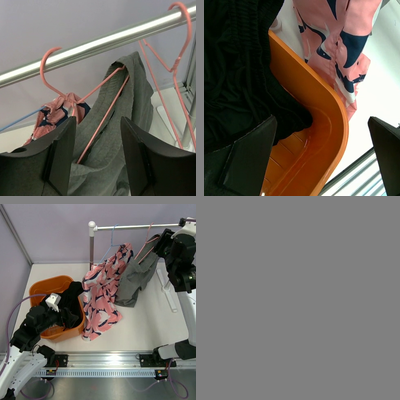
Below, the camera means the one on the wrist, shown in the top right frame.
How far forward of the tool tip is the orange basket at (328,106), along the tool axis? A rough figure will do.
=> About 7 cm along the axis.
